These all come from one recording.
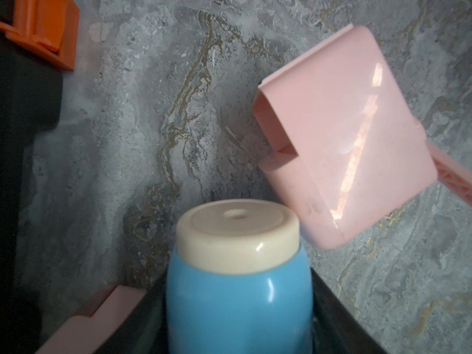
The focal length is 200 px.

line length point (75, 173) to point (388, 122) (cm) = 18.4
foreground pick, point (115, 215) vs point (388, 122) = point (388, 122)
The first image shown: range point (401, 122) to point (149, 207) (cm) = 14.9
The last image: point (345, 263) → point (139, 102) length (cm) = 18.0
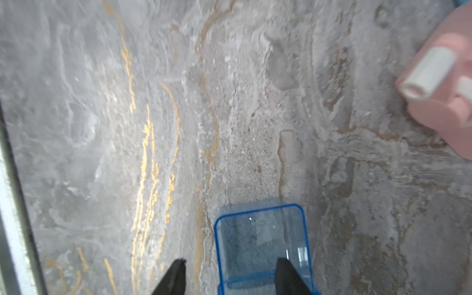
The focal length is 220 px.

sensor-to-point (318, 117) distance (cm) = 14.9
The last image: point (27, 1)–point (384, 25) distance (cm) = 22.3
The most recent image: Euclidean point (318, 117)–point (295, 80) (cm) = 2.8
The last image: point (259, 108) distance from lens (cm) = 14.5
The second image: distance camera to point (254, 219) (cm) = 14.7
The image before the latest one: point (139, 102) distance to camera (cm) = 13.2
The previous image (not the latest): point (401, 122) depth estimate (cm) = 7.8
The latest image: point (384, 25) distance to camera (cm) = 15.2
